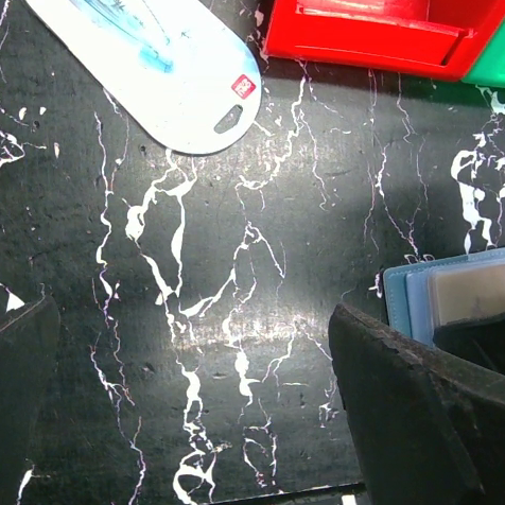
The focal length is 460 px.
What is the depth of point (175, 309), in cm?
28.6
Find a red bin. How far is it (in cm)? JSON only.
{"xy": [422, 36], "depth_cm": 24.7}
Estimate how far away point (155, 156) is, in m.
0.279
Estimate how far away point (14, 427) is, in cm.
11.6
